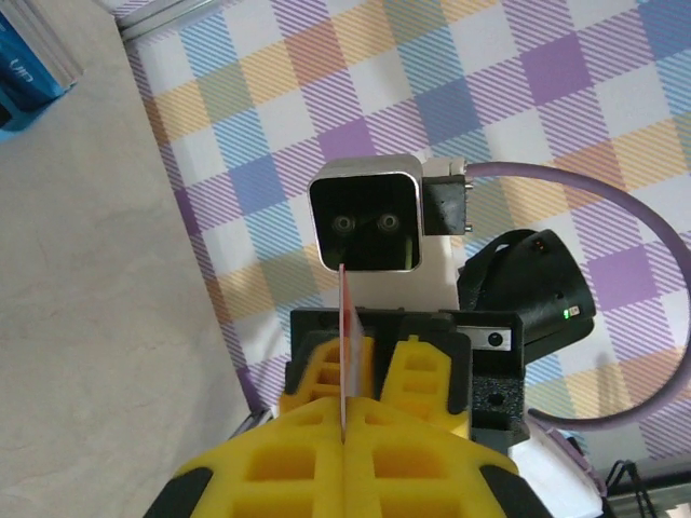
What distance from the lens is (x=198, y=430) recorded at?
0.57 m

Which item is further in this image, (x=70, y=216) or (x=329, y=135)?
(x=329, y=135)

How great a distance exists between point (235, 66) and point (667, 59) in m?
0.70

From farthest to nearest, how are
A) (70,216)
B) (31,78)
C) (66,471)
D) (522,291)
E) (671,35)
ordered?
(671,35) > (70,216) > (31,78) > (66,471) > (522,291)

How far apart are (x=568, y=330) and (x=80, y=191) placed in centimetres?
52.6

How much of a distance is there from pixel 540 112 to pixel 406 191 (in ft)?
2.11

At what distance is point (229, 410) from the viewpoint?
0.66m

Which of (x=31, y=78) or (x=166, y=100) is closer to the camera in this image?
(x=31, y=78)

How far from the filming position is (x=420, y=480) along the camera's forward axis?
0.198ft

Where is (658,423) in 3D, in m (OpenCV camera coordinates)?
(0.535, 0.274, 0.705)

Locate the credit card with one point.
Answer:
[346, 325]

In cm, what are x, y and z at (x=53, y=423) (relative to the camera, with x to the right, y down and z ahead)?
(-25.6, 14.6, 37.5)

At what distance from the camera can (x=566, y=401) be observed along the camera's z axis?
722 millimetres

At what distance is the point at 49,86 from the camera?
434 millimetres

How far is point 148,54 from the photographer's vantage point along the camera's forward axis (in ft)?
2.55

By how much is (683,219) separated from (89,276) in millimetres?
853

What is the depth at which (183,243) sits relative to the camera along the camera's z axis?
0.69 metres

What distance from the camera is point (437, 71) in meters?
0.70
